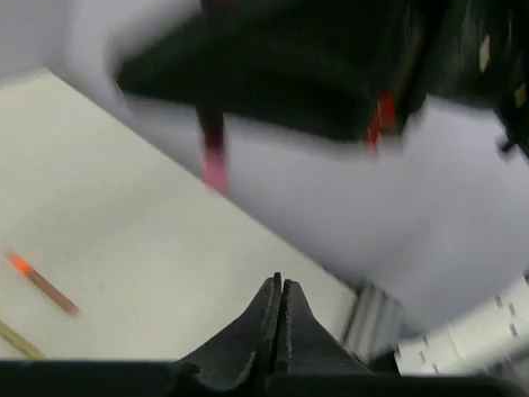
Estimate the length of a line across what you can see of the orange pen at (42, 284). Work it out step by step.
Physical size ≈ 11.9 cm
Edges: (7, 253), (75, 313)
Apparent size = √((75 − 7)² + (313 − 253)²) = 91 px
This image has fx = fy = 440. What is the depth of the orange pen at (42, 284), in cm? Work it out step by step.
Depth = focal length × physical size ÷ apparent size = 440 × 11.9 ÷ 91 = 57.5 cm
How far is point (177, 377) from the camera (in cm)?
3.8
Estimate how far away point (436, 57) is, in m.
0.153
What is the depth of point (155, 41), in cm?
12.4
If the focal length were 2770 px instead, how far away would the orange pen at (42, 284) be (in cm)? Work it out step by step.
Depth = focal length × physical size ÷ apparent size = 2770 × 11.9 ÷ 91 = 362.2 cm
